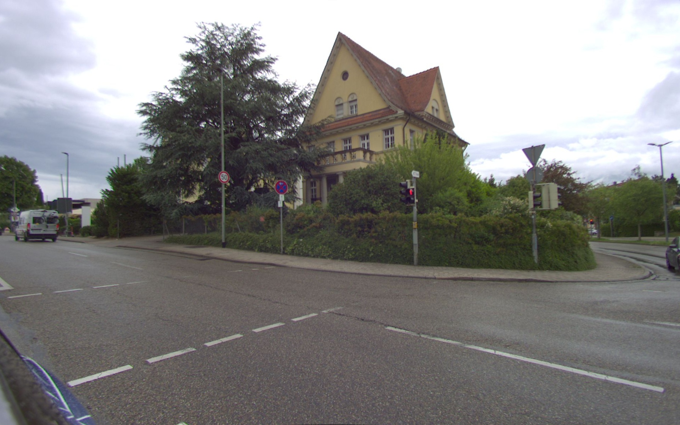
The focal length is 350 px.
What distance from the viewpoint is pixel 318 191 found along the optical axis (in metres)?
31.9

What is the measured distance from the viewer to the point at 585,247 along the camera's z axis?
47.8 feet

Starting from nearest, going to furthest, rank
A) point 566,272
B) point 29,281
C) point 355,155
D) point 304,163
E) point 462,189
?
1. point 29,281
2. point 566,272
3. point 462,189
4. point 304,163
5. point 355,155

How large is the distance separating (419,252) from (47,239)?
29669mm

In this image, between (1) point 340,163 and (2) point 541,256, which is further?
(1) point 340,163

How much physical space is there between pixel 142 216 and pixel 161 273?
22.7m

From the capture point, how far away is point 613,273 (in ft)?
42.2

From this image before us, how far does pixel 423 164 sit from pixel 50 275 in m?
14.4

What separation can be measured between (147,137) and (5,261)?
40.7 ft

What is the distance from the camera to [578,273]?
39.2ft

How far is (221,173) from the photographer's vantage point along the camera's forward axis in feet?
68.8

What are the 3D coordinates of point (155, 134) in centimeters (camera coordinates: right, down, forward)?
(-1188, -493, 2340)

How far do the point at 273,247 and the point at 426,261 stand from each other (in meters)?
6.51

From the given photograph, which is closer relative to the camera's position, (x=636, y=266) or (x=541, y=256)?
(x=541, y=256)

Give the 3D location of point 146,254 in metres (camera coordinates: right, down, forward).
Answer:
(-8.84, 1.96, 16.59)

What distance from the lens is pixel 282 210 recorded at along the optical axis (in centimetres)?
2356

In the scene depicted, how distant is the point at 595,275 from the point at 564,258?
1301 millimetres

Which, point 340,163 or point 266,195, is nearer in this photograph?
point 266,195

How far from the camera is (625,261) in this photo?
1854 centimetres

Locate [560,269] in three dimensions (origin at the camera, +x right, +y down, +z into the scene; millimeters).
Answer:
(8048, 2022, 12604)

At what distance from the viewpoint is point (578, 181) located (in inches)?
835

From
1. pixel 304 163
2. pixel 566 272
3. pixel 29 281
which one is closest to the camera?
pixel 29 281

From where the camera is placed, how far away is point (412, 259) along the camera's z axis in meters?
12.3
